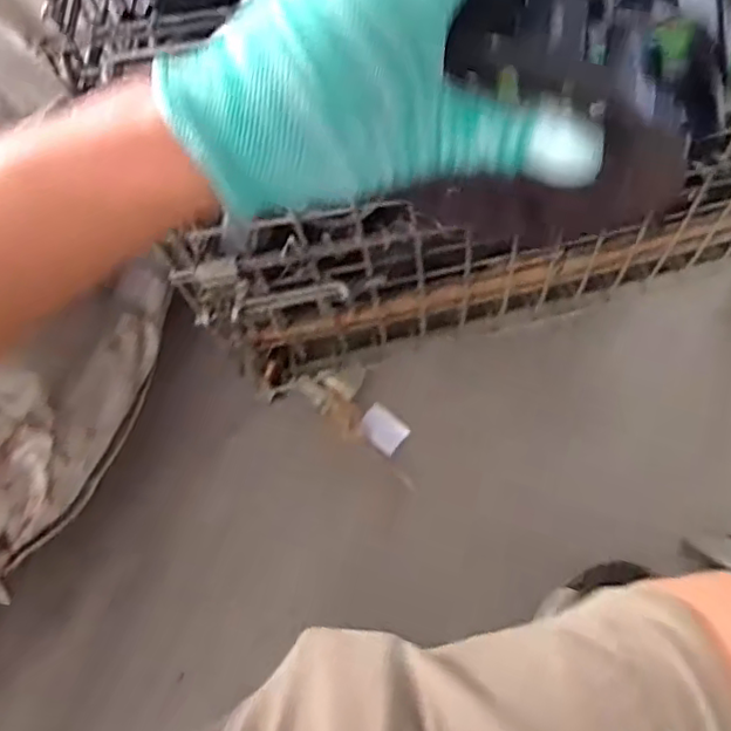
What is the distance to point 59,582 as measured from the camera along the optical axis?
916 mm

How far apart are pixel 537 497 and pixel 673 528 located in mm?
163

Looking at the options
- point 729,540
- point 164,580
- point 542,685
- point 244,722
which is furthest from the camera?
point 164,580

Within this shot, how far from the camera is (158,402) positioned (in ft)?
3.118

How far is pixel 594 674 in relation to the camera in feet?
1.165

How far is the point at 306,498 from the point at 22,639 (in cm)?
34.8

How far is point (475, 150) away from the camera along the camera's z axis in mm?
222

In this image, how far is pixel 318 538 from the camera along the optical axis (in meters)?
0.893

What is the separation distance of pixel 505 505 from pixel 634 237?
0.377 meters

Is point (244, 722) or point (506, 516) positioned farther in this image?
point (506, 516)

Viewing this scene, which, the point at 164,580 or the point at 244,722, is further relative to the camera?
the point at 164,580

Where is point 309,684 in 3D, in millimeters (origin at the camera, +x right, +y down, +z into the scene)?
(-27, 171, 431)

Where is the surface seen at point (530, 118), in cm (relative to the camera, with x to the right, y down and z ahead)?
(5.7, -8.4, 21.4)

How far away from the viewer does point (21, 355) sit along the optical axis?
2.358 ft

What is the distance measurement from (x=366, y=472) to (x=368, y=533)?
0.231 feet

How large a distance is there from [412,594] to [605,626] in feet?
1.648

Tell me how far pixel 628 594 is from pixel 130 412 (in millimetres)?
654

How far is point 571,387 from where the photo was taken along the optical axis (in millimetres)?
958

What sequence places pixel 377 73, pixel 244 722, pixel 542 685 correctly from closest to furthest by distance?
pixel 377 73 < pixel 542 685 < pixel 244 722

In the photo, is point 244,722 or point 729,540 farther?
point 729,540

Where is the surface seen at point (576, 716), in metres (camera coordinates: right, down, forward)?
(0.103, 0.159, 0.353)

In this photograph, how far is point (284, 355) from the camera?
84.5 centimetres

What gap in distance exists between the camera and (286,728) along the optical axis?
426 mm
